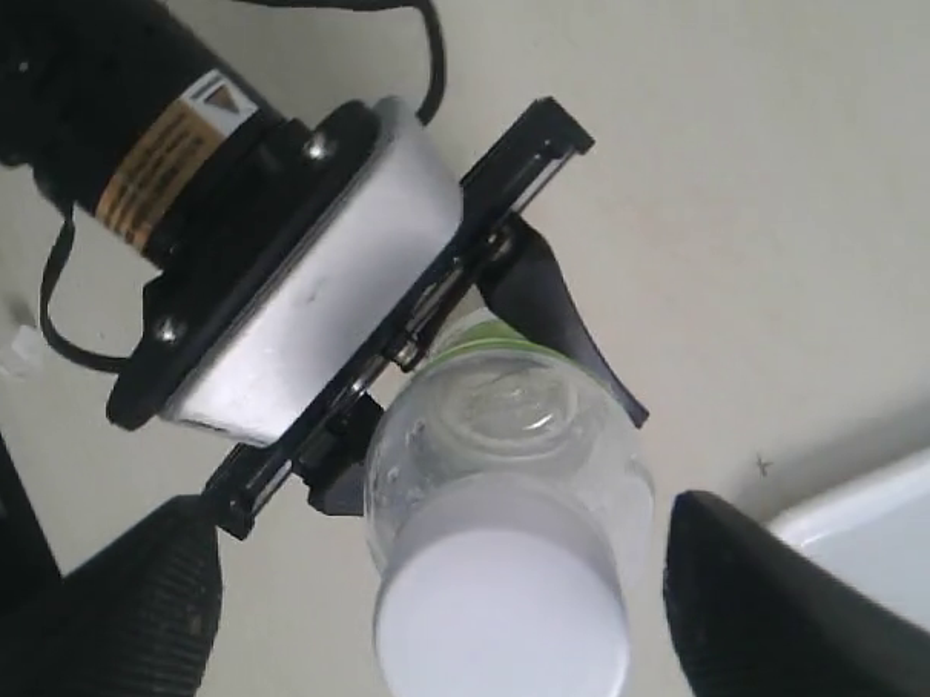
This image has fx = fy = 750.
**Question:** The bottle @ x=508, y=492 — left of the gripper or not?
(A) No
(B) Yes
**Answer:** A

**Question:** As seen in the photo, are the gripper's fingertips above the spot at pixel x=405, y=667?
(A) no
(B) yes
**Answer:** B

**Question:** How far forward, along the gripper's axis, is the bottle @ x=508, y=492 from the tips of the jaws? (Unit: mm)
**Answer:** 8 mm

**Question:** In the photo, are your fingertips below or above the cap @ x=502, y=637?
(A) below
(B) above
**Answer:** B

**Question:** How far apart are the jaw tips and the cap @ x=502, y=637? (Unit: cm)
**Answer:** 1.5 cm

